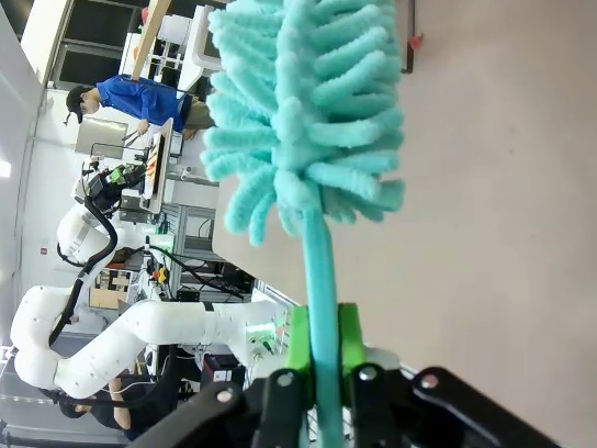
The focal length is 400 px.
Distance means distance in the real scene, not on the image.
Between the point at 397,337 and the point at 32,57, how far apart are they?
18.453ft

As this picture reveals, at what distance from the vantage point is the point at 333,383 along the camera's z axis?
11.6cm

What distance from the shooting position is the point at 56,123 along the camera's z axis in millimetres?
4683

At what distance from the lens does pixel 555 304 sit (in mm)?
314

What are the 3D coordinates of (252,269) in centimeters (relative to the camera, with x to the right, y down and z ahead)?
(-10.7, 10.8, 93.8)

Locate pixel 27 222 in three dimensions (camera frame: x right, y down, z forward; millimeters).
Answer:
(-3755, -17, 4679)

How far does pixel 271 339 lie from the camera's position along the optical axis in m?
1.018

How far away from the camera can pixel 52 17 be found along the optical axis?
13.332 ft

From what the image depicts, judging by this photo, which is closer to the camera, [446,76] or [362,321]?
[446,76]

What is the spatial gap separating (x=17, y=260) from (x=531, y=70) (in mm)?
6106

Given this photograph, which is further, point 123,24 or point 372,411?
point 123,24

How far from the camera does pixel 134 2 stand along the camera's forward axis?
473.0 centimetres

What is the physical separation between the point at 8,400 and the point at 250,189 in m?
5.127

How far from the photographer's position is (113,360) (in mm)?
860

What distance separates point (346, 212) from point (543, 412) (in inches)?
13.09

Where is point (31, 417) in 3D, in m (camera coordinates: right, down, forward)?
(-2.900, 2.159, 3.322)

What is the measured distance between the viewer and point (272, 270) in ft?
2.757

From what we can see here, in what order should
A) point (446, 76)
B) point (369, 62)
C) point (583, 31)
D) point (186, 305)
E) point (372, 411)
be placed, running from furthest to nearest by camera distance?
point (186, 305) → point (446, 76) → point (583, 31) → point (369, 62) → point (372, 411)

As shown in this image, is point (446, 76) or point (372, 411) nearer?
point (372, 411)

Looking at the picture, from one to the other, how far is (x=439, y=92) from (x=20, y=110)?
215.76 inches

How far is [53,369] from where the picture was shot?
2.631 ft

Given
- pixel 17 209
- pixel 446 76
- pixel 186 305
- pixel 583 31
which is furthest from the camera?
pixel 17 209

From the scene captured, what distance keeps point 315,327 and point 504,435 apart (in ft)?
0.218
